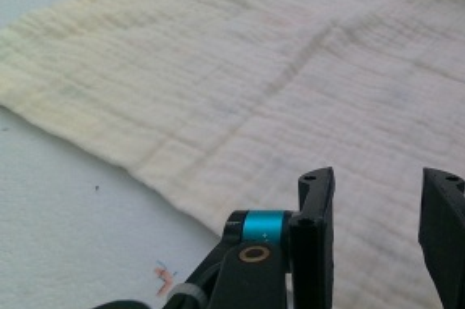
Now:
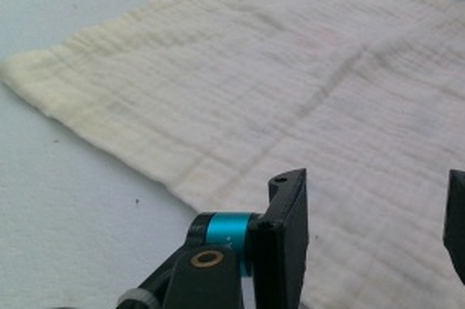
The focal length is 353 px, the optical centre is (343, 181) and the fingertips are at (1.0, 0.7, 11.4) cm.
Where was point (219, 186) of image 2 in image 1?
[184, 168]
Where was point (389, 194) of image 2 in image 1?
[362, 169]
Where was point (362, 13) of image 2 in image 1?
out of view
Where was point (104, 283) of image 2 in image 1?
[62, 274]
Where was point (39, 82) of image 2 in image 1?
out of view
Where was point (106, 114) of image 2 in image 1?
[59, 98]
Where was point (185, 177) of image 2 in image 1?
[147, 160]
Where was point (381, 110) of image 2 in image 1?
[353, 86]
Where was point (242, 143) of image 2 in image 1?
[208, 123]
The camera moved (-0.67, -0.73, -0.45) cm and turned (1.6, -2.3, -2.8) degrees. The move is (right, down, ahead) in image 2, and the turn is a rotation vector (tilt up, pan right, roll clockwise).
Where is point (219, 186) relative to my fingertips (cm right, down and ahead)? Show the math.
Same point in image 1: (184, 168)
Lens distortion: small
Corrected for the turn = (184, 168) rotated by (-1.6, 2.3, 2.8) degrees = (201, 171)
Parallax in x = 201 - 219 = -18 px
Pixels from centre = 201 - 343 = -142 px
Depth = (focal length · move right - pixels from centre · move ahead) / parallax = (353 · (-0.67) - (-142) · (-0.45)) / (-18) = (-236.51 - 63.9) / (-18) = -300.41 / (-18) = 16.7 cm
Right of the camera = (x - centre x) · depth / focal length = (219 - 343) · 16.7 / 353 = -5.9 cm
Down from the camera = (y - centre y) · depth / focal length = (186 - 181) · 16.7 / 353 = 0.2 cm
Offset = (right, down, depth) - fingertips = (-5.9, 0.2, 16.7) - (1.0, 0.7, 11.4) = (-6.9, -0.5, 5.3) cm
Between the fingers? no
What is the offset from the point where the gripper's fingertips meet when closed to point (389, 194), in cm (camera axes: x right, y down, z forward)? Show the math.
Same point in image 1: (362, 169)
Lens distortion: small
Corrected for the turn = (362, 169) rotated by (-1.6, 2.3, 2.8) degrees = (377, 180)
Parallax in y = 180 - 194 = -14 px
Pixels from centre = 180 - 181 = -1 px
Depth = (focal length · move down - pixels from centre · move ahead) / parallax = (353 · (-0.73) - (-1) · (-0.45)) / (-14) = (-257.69 - 0.45) / (-14) = -258.14 / (-14) = 18.4 cm
Right of the camera = (x - centre x) · depth / focal length = (389 - 343) · 18.4 / 353 = 2.4 cm
Down from the camera = (y - centre y) · depth / focal length = (194 - 181) · 18.4 / 353 = 0.7 cm
Offset = (right, down, depth) - fingertips = (2.4, 0.7, 18.4) - (1.0, 0.7, 11.4) = (1.4, 0.0, 7.0) cm
Between the fingers? no
